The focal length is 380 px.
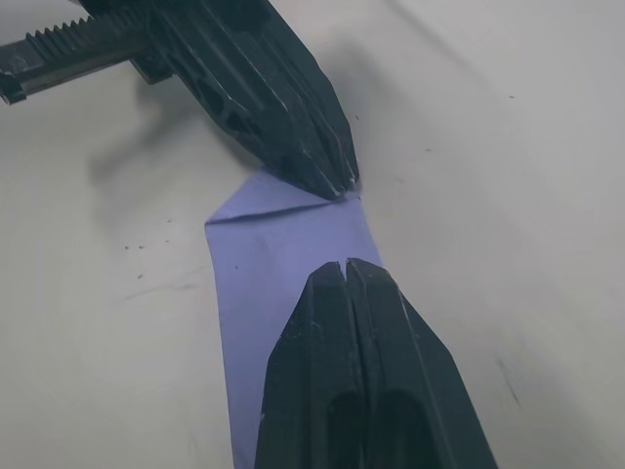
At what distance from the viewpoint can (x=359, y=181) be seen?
0.125m

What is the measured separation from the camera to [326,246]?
113 millimetres

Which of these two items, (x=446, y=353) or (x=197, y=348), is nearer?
(x=446, y=353)

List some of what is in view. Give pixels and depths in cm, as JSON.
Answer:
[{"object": "paper", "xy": [262, 268], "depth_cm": 10.8}]

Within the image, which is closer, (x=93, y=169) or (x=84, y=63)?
(x=84, y=63)

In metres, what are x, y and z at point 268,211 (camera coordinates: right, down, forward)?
(-0.014, -0.006, 0.121)

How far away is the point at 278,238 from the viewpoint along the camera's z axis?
0.372ft

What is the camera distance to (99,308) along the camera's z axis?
106 millimetres

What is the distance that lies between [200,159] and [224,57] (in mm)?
41

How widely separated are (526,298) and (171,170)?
4.68 inches

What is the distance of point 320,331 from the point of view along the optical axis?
67mm

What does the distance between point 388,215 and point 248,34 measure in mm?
66

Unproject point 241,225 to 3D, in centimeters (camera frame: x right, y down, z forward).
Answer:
(-2.2, -0.2, 11.9)

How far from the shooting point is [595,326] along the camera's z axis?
0.099 metres

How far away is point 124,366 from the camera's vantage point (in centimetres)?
9.6

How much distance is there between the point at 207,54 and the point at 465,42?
0.122m

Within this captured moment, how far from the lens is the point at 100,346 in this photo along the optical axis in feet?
0.327
